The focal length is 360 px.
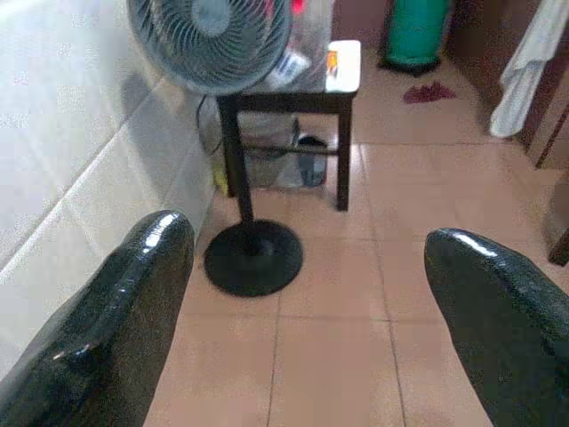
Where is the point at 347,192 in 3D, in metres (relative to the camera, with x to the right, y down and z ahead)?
(0.186, -0.064, 1.116)

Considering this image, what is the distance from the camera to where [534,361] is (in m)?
0.062

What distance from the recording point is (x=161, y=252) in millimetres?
78

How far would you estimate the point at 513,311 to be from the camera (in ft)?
0.218

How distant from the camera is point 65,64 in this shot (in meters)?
0.533

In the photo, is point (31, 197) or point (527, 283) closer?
point (527, 283)

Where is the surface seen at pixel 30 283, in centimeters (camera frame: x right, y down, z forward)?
(-33.8, 9.2, 47.9)

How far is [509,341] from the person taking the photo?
2.67 inches

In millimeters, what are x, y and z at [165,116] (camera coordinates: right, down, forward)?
(-280, -227, 843)

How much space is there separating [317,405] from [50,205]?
63.1 cm

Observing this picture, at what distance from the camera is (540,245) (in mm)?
1019

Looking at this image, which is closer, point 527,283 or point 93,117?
point 527,283

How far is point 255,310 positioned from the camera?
918 mm

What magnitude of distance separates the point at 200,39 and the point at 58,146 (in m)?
0.266

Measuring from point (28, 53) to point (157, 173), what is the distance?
1.196ft

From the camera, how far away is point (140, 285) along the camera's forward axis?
6.8cm

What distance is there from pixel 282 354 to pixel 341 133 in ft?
1.907

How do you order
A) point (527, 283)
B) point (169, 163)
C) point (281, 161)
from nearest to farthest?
point (527, 283) → point (169, 163) → point (281, 161)

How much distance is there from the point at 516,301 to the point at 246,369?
0.839m

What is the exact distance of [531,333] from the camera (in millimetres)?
62

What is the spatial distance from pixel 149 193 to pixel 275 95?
0.396 meters

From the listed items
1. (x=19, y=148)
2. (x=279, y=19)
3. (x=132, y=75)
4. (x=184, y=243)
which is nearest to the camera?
(x=184, y=243)

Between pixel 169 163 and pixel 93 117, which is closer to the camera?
pixel 93 117
